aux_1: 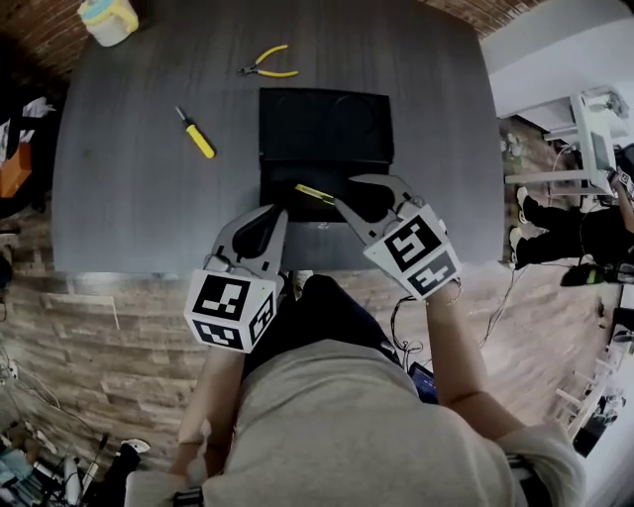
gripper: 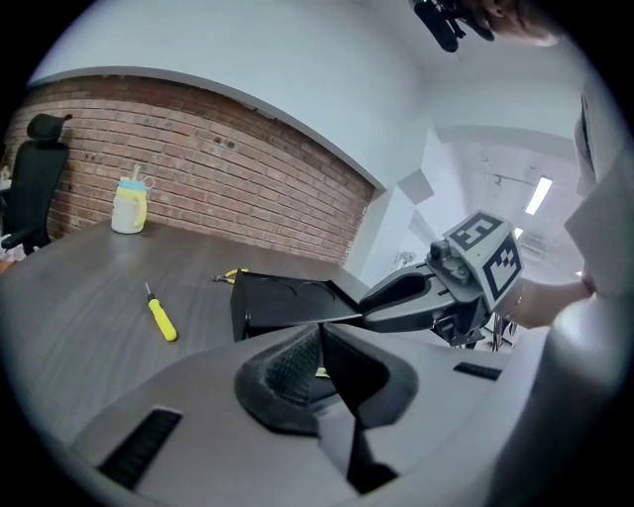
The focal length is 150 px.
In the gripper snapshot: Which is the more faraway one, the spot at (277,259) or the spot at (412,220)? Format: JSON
{"result": "spot at (412,220)"}

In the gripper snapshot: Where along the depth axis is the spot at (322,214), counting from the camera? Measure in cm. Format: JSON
{"result_cm": 99.5}

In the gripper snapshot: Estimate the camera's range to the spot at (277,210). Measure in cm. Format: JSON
{"result_cm": 83.6}

